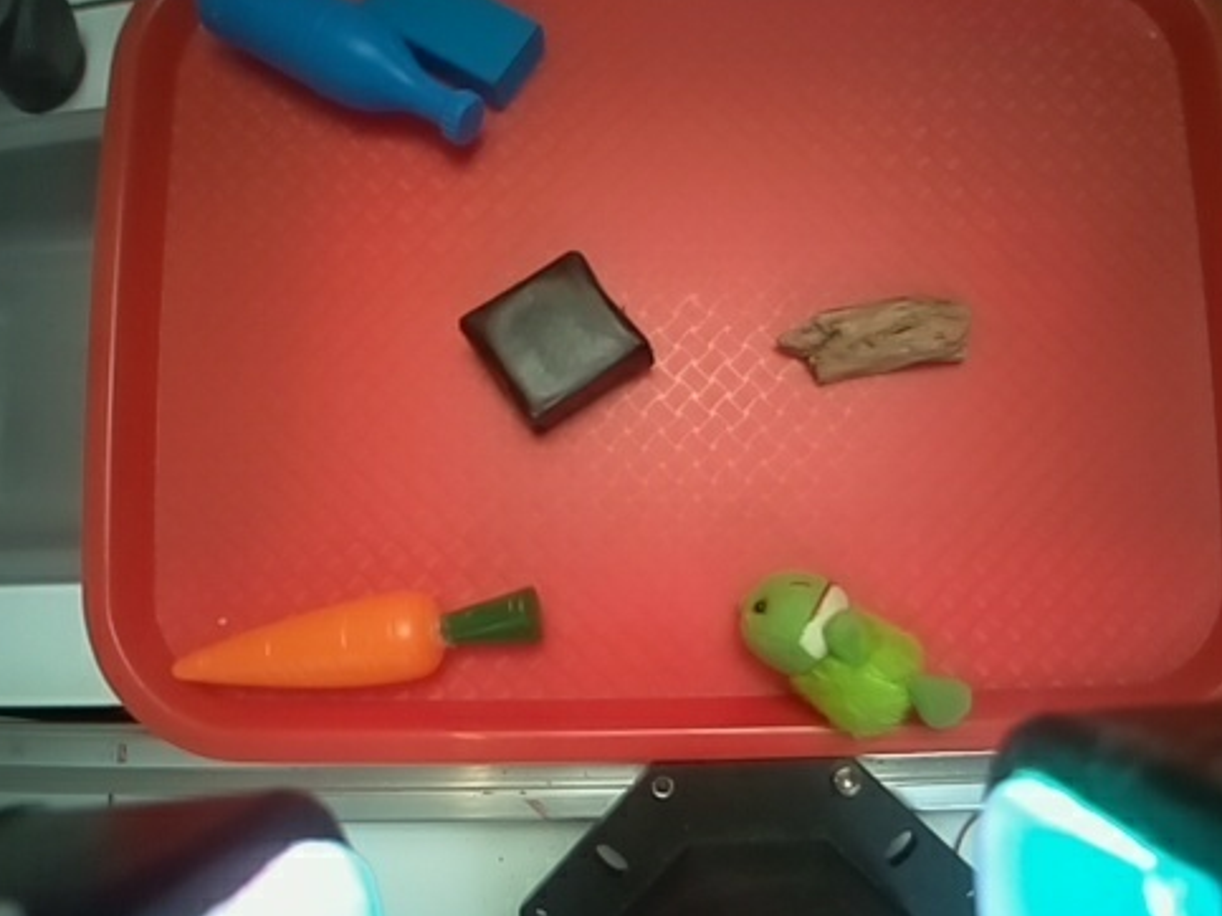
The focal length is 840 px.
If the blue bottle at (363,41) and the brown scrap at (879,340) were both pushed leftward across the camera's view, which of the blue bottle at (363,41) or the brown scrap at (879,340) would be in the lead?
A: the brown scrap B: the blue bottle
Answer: B
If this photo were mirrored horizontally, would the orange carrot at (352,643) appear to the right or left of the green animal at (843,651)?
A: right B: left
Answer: A
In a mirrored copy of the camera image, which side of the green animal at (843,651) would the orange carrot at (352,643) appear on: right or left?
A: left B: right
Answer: B
